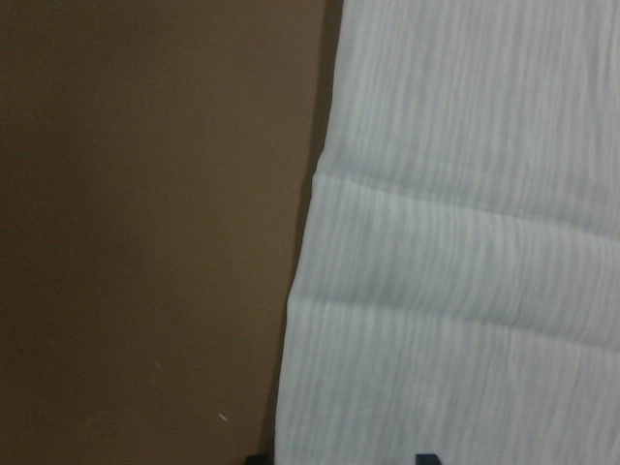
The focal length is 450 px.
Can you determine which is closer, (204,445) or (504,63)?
(204,445)

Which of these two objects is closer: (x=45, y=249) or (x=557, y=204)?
(x=45, y=249)

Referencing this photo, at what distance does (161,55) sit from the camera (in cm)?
15.3

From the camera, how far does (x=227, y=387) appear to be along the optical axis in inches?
5.92

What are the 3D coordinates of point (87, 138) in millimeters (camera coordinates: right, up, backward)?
(-73, 32, -148)

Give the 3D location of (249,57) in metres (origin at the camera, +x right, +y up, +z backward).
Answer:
(-0.021, 0.062, -0.157)

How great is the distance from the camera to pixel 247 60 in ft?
0.515

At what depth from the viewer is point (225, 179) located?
154 mm

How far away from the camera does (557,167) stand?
0.560 feet

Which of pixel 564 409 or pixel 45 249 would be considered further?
pixel 564 409

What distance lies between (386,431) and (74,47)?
16.7cm

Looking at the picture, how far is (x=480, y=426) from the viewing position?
0.161m

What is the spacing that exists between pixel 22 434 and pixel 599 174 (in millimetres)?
222

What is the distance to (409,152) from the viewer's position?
162 millimetres

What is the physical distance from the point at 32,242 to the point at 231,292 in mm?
65

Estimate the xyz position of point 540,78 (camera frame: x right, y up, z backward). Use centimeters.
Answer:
(8.8, 6.0, -17.2)

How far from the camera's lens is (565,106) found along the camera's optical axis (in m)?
0.173

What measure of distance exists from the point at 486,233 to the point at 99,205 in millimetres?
135

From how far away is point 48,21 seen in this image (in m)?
0.148

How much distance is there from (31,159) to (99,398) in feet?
0.264

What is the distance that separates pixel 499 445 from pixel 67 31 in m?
0.207
